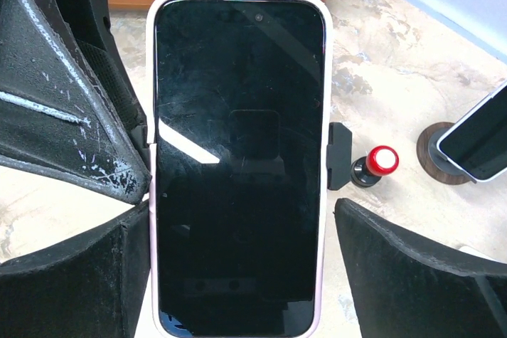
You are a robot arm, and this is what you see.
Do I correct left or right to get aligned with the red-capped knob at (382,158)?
From what I can see, right.
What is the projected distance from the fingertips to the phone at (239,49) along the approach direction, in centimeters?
Around 3.1 centimeters forward.
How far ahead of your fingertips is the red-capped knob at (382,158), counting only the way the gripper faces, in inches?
Looks like 6.1 inches.
